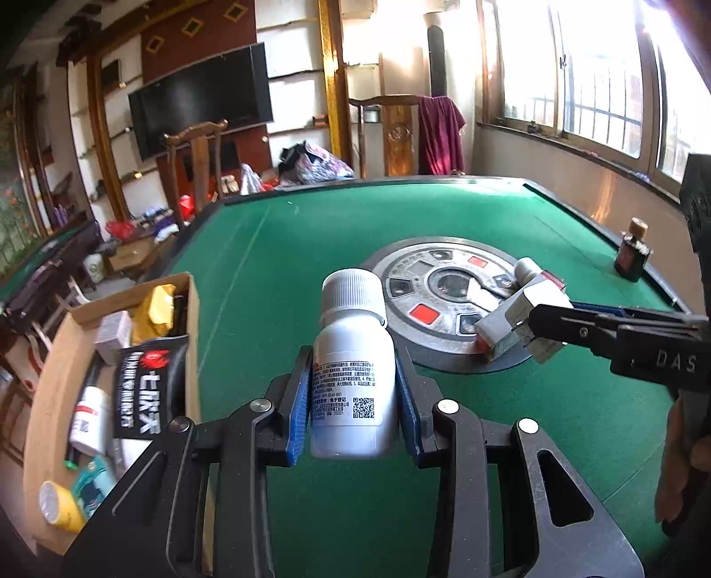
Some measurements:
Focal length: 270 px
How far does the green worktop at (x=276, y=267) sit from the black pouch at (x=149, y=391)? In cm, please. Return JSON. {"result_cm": 23.7}
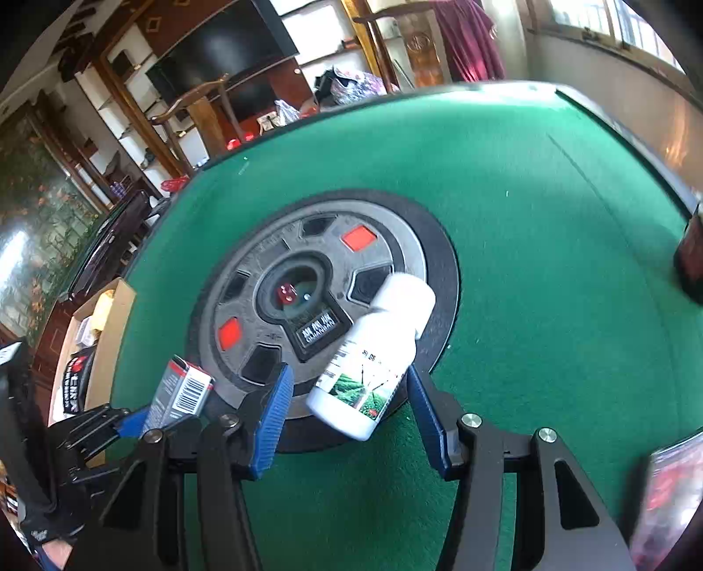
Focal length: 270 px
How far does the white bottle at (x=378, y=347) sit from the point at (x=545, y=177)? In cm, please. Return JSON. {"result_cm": 21.5}
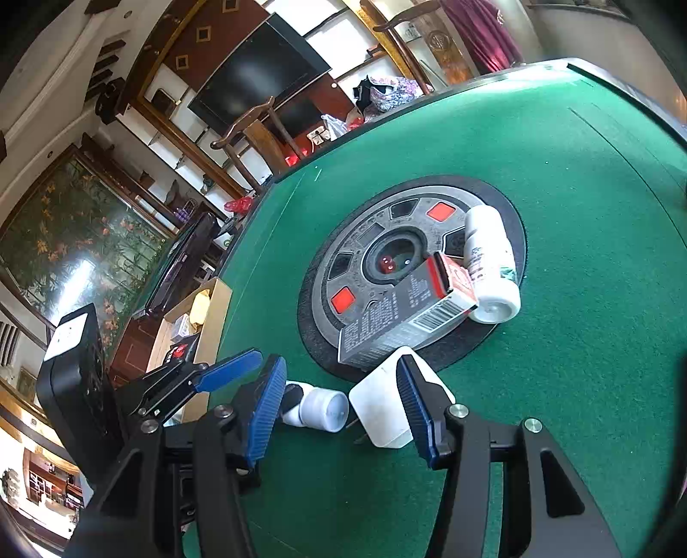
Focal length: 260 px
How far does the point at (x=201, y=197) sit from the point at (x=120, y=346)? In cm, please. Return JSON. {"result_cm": 202.6}
